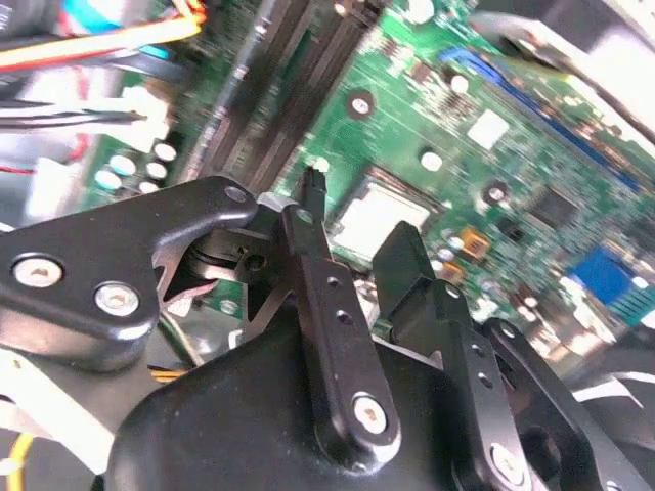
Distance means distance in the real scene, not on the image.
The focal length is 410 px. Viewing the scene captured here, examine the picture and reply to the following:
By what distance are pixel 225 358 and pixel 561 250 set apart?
190mm

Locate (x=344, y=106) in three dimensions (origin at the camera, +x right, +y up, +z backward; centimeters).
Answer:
(0.7, 5.3, -15.8)

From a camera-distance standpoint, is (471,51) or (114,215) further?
(471,51)

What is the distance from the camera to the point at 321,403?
0.07 metres

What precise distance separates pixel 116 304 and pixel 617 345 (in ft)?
0.60

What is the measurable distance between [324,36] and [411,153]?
5.9cm

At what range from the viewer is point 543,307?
213 millimetres

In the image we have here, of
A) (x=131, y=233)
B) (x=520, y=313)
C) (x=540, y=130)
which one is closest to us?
(x=131, y=233)

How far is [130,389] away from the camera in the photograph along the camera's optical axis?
64 millimetres

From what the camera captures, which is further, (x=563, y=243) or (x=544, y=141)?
(x=563, y=243)

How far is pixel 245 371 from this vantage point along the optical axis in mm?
67

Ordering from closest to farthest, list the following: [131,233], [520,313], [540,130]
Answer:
[131,233] → [540,130] → [520,313]

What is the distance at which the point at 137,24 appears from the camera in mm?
109

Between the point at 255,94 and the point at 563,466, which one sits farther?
the point at 255,94

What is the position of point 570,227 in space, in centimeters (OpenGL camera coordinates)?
(11.8, 0.7, -19.5)

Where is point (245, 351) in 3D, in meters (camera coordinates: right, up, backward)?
(-0.014, -0.019, -0.071)

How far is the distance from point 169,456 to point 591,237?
214 millimetres

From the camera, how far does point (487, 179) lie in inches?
7.04

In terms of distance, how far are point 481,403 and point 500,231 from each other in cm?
13.1

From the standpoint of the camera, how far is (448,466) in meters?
0.07

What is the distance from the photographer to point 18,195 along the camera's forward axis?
0.18 meters

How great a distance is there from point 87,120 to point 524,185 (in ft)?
0.56

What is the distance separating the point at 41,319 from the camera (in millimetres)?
57
